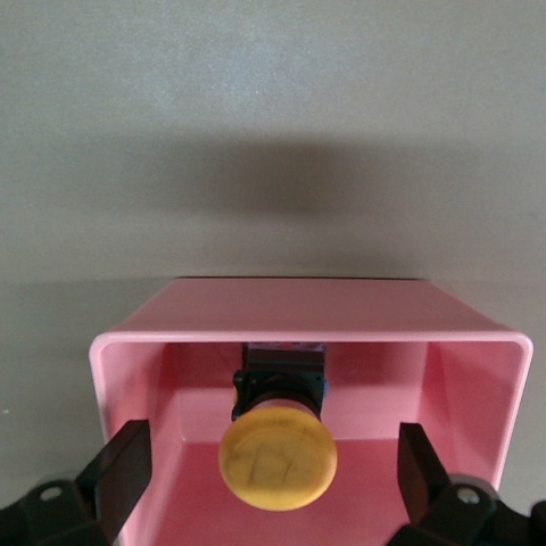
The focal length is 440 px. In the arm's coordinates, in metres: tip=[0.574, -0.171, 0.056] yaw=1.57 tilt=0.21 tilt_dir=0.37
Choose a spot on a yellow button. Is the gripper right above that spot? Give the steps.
Yellow button: pixel (278, 454)
Where the gripper would land: (278, 435)
Offset right in the picture: about 0.000 m
Offset up in the picture: about 0.011 m (measured parallel to the ground, though from here the point appears below the landing spot)
Picture right, in the arm's axes = (cos(yaw), sin(yaw)) = (cos(1.57), sin(1.57)) = (0.001, 1.000)
Picture up, in the arm's axes = (-sin(yaw), cos(yaw)) = (-1.000, 0.001)
Move = offset right * picture right + offset up * picture up = 0.000 * (0.001, 1.000) + 0.011 * (-1.000, 0.001) = (-0.011, 0.000) m
New position = tip + move = (0.574, -0.171) + (-0.011, 0.000) = (0.563, -0.171) m
Length of the move = sqrt((-0.011)^2 + 0.000^2) = 0.011 m
Lined up (within 0.02 m)? 0.011 < 0.02, so yes
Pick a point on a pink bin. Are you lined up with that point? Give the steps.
Pink bin: pixel (414, 357)
Where the gripper would land: (278, 435)
Offset right in the picture: about 0.070 m
Offset up in the picture: about -0.002 m
Picture right, in the arm's axes = (cos(yaw), sin(yaw)) = (cos(1.57), sin(1.57)) = (0.001, 1.000)
Picture up, in the arm's axes = (-sin(yaw), cos(yaw)) = (-1.000, 0.001)
Move = offset right * picture right + offset up * picture up = 0.070 * (0.001, 1.000) + (-0.002) * (-1.000, 0.001) = (0.002, 0.070) m
New position = tip + move = (0.574, -0.171) + (0.002, 0.070) = (0.576, -0.101) m
Length of the move = sqrt(0.002^2 + 0.070^2) = 0.070 m
Lined up (within 0.02 m)? 0.070 >= 0.02, so no
